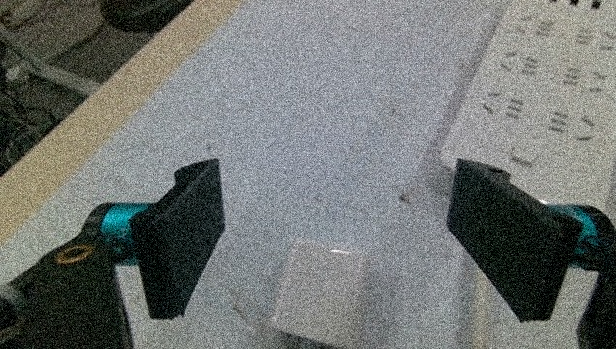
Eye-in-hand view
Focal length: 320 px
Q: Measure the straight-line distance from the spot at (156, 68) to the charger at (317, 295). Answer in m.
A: 0.281 m
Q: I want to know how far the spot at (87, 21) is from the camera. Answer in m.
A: 1.622 m
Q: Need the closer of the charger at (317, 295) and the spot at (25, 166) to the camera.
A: The charger at (317, 295)
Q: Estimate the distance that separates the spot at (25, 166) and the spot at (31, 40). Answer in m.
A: 1.887 m
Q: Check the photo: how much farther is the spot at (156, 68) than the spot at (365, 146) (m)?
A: 0.082 m
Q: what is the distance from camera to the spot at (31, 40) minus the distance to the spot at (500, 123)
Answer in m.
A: 1.404 m
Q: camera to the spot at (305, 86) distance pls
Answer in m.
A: 0.276 m
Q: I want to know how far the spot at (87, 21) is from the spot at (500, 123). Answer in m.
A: 2.052 m
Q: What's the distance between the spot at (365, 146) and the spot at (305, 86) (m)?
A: 0.081 m
